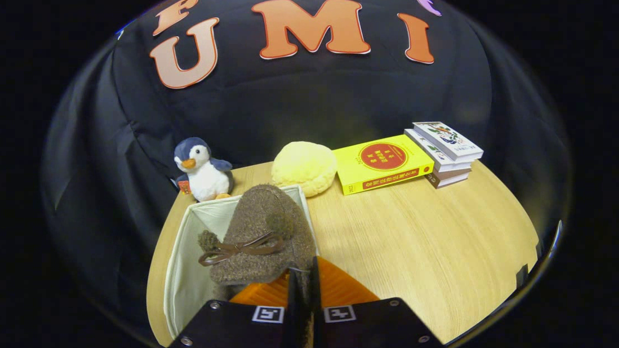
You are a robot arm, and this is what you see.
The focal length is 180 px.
Which would the camera see as farther away: the open storage box at <180, 255> or the surface at <412, 204>?
A) the open storage box at <180, 255>
B) the surface at <412, 204>
B) the surface at <412, 204>
Tell me if the surface at <192, 287> is farther away than the surface at <192, 100>.
A) Yes
B) No
B) No
How far off is the surface at <424, 84> from whoever took this picture?
A) 55.2 cm
B) 120.9 cm
A) 55.2 cm
